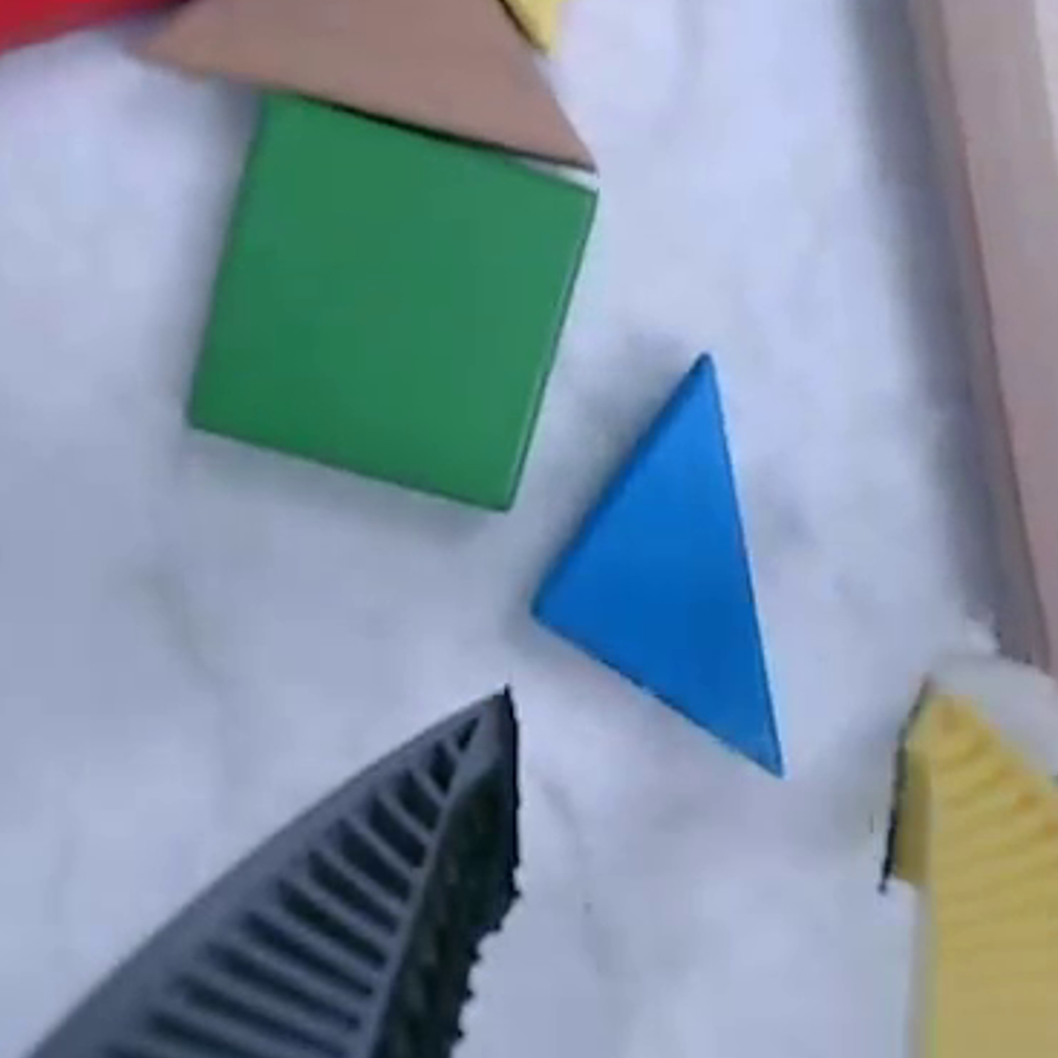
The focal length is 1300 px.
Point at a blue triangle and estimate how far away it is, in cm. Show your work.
Pixel: (661, 578)
Edges: (535, 600), (751, 563)
Size in pixels = √((751 − 535)² + (600 − 563)²) = 219 px
Actual size ≈ 2.4 cm
Distance from the camera = focal length × actual size ÷ size in pixels = 1300 × 2.4 ÷ 219 = 14.2 cm
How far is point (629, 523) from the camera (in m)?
0.139
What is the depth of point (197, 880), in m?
0.154
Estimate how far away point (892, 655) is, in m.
0.152
